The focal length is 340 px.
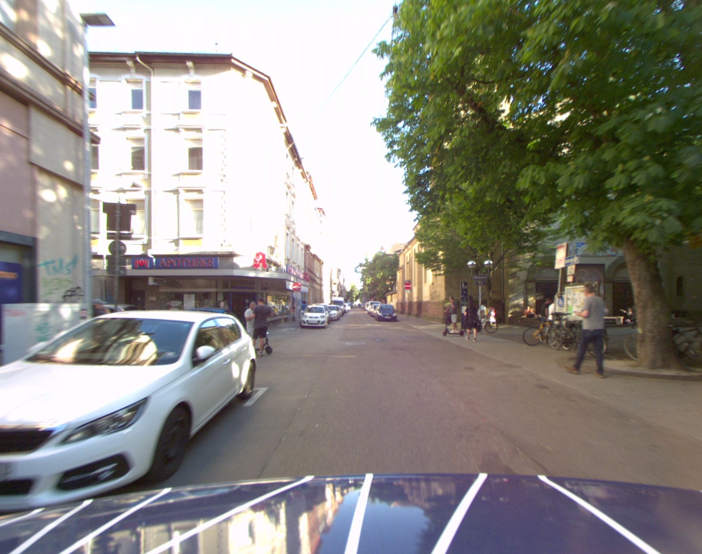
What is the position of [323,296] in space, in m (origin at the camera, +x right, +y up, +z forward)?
(-4.14, -3.17, 53.70)

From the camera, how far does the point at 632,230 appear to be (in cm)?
544

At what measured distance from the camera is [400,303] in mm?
48748

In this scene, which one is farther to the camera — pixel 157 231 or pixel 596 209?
pixel 157 231

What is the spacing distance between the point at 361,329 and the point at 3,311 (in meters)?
16.4

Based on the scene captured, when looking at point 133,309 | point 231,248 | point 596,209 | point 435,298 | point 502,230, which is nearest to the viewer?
point 596,209

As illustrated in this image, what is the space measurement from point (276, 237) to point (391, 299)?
44.1m

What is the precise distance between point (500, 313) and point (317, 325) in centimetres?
1303

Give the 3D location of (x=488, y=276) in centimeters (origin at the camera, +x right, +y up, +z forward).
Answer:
(872, -1, 2064)

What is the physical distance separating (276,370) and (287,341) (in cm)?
675

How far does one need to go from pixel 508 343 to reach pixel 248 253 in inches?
575

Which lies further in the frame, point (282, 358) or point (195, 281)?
point (195, 281)

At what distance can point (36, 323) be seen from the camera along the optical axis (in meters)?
5.68

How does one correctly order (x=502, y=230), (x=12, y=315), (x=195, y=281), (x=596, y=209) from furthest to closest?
(x=195, y=281) > (x=502, y=230) > (x=596, y=209) > (x=12, y=315)

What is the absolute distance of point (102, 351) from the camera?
4492 millimetres

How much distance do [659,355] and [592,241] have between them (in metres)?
2.90

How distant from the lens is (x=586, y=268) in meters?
22.6

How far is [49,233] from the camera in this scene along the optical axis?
6662 millimetres

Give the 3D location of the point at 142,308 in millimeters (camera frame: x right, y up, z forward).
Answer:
(-11654, -1834, 19630)

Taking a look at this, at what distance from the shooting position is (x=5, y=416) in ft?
8.50

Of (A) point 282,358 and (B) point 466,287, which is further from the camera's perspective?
(B) point 466,287

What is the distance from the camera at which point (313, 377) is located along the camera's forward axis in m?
7.64

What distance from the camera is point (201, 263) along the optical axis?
17.8 m
